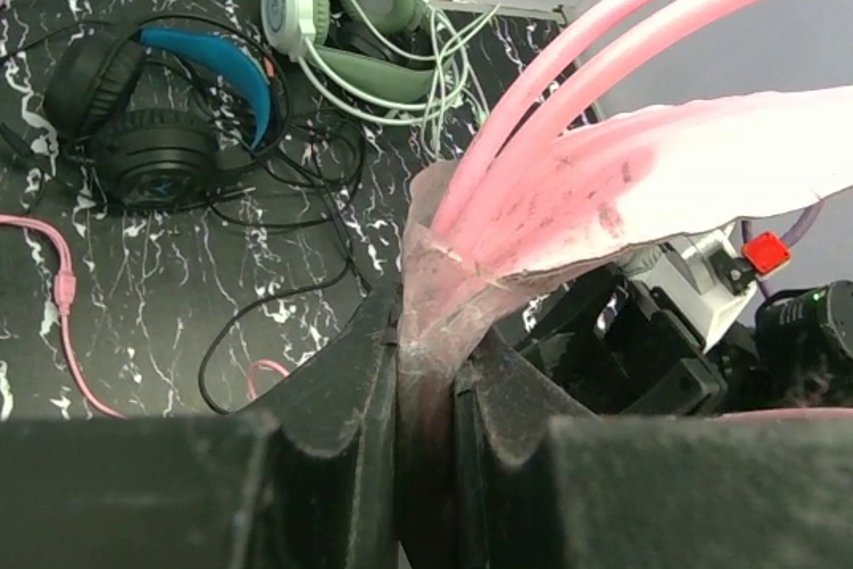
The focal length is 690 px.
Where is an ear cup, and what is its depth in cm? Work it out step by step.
Position in the image: (86, 96)
Opposite edges: (64, 135), (117, 36)
Span in the image = sqrt((117 - 64)^2 + (135 - 36)^2) = 112 px
Real span ≈ 9.4 cm
Depth = focal length * real span / span in the image = 690 * 9.4 / 112 = 57.9 cm
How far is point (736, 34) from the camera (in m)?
0.86
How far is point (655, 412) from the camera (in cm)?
36.3
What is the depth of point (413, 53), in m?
0.78
